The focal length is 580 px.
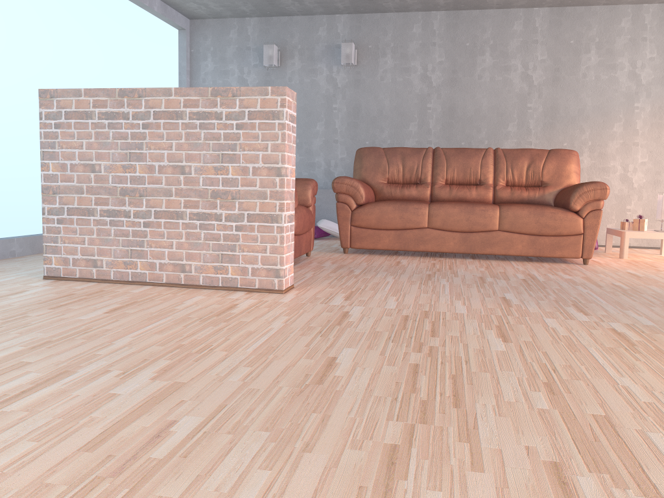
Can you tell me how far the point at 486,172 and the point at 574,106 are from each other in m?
1.58

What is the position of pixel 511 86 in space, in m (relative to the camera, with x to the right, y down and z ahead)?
(1.91, -1.73, 6.11)

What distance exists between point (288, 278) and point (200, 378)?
1440 mm

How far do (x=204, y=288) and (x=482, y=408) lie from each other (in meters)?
1.93

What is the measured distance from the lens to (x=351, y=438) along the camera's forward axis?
1285 mm

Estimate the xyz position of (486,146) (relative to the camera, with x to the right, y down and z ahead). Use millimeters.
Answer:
(1674, -1112, 6223)

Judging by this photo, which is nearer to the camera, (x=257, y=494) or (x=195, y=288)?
(x=257, y=494)

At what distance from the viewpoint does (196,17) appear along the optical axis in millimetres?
6620

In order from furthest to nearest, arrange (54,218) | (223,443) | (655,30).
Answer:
(655,30) > (54,218) > (223,443)

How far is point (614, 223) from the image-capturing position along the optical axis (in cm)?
605

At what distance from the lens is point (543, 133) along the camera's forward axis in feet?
20.0

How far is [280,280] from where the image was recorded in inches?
118

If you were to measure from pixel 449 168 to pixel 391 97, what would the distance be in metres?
1.47

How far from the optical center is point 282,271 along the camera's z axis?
2.99m

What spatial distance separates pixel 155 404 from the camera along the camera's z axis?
1.46 m

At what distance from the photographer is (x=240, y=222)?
3.01m

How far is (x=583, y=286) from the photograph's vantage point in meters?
3.48

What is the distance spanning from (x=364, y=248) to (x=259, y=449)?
3.66 m

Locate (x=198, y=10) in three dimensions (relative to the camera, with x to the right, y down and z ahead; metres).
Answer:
(-1.48, -2.64, 6.35)

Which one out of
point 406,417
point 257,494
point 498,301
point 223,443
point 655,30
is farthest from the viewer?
point 655,30

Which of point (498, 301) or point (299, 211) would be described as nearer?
point (498, 301)

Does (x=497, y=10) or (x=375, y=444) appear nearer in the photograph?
(x=375, y=444)

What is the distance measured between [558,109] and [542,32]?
0.82 metres
